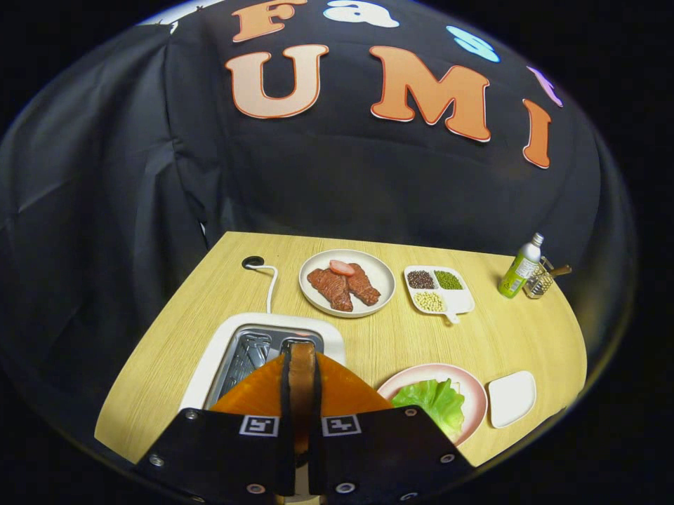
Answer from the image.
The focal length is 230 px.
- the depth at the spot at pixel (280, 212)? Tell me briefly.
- Around 0.764 meters.
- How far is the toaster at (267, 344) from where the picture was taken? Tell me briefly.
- It's roughly 0.182 meters from the lens.
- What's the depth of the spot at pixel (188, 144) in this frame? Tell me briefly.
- Approximately 0.569 meters.
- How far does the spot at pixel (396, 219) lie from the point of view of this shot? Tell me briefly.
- I'd estimate 0.713 meters.
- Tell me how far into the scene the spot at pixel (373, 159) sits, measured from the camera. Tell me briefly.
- 0.607 meters, roughly.
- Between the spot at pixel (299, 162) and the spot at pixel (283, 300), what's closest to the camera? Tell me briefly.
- Looks like the spot at pixel (283, 300).
